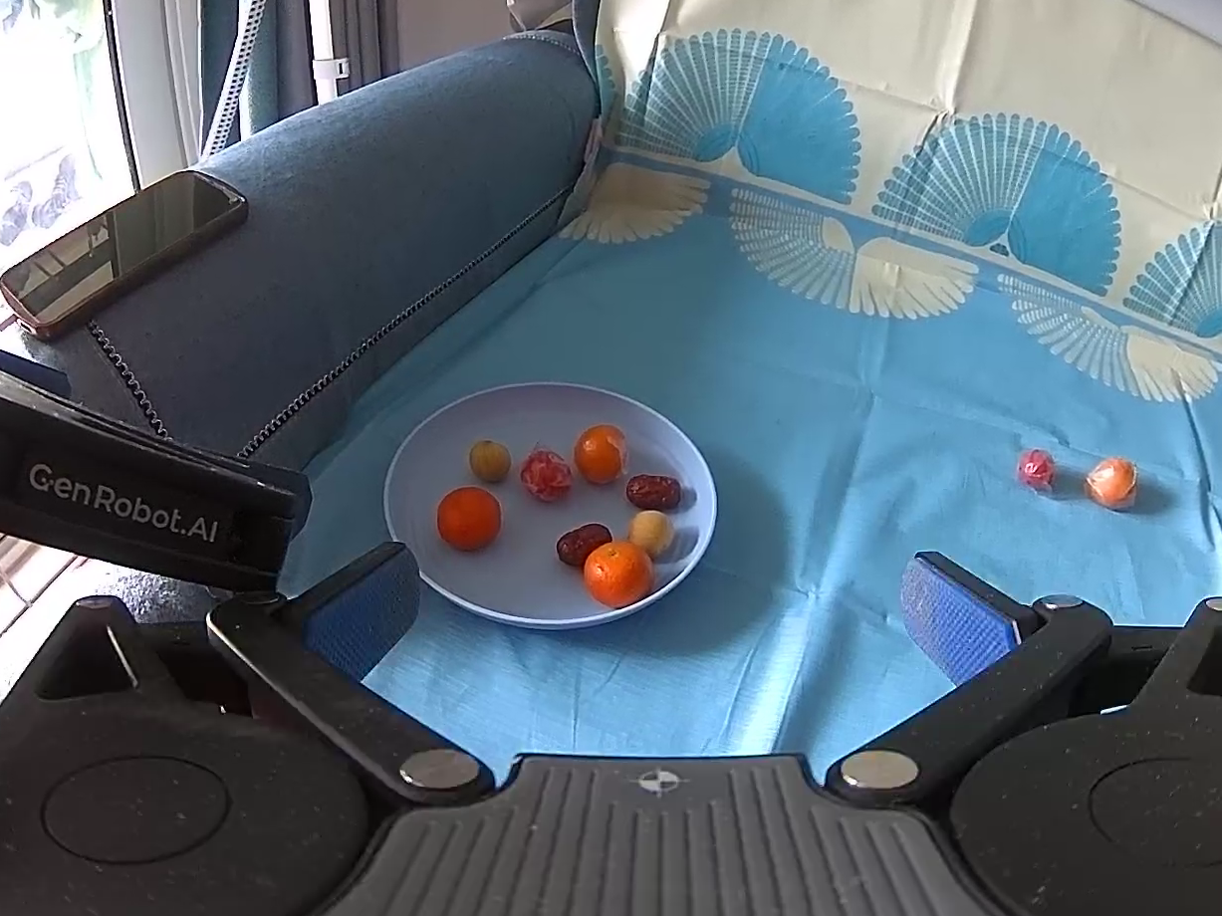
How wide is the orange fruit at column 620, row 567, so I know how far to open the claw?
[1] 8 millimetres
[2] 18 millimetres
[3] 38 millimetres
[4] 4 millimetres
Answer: [3]
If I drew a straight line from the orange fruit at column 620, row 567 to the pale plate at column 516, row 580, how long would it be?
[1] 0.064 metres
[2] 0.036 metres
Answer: [1]
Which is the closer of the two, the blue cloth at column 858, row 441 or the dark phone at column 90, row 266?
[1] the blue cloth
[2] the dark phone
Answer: [2]
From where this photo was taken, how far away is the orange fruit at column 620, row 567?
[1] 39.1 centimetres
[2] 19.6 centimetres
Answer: [1]
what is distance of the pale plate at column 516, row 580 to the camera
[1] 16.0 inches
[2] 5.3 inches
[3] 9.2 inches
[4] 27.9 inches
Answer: [1]
